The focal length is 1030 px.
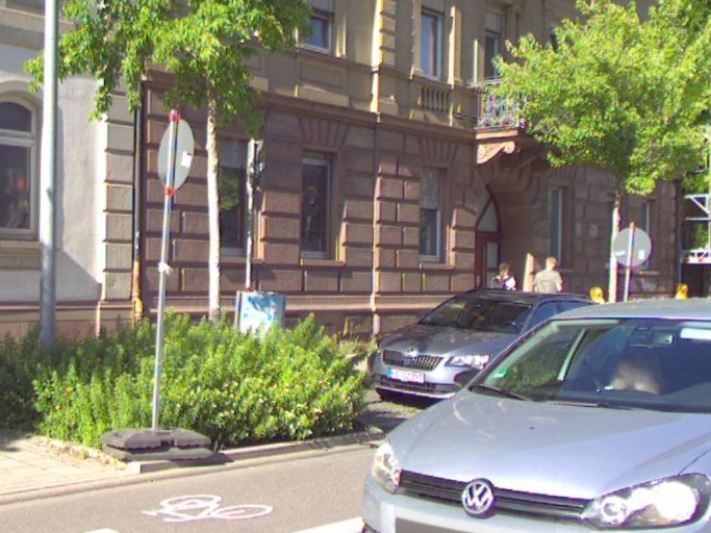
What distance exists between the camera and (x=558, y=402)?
17.1 ft

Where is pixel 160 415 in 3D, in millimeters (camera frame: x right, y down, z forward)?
(-1676, 1257, 8882)

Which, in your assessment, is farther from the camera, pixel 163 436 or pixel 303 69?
pixel 303 69

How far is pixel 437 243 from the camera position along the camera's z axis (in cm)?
2263

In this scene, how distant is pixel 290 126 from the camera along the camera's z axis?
18.1m

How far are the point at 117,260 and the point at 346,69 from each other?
658 cm

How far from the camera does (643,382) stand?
6582 millimetres

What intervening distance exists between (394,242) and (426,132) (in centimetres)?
232

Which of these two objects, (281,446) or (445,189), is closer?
(281,446)

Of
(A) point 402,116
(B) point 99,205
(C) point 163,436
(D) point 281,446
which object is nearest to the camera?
(C) point 163,436

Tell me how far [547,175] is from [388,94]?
6.35 meters

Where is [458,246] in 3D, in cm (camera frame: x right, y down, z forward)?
(200, -39, 2243)

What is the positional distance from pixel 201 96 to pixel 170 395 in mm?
4217

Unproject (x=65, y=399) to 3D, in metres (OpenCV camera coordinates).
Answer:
(-2.61, 1.17, 9.13)

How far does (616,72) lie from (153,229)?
27.1ft

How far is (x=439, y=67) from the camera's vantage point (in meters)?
22.6

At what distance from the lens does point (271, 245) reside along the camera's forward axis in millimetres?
17710

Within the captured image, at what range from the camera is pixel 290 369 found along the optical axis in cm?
1006

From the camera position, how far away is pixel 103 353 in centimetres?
973

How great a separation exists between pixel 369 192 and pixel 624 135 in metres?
4.35

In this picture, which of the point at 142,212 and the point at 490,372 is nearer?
the point at 490,372

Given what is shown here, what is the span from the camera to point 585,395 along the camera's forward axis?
17.7 feet

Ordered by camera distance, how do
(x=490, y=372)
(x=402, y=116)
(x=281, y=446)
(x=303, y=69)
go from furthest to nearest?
(x=402, y=116), (x=303, y=69), (x=281, y=446), (x=490, y=372)
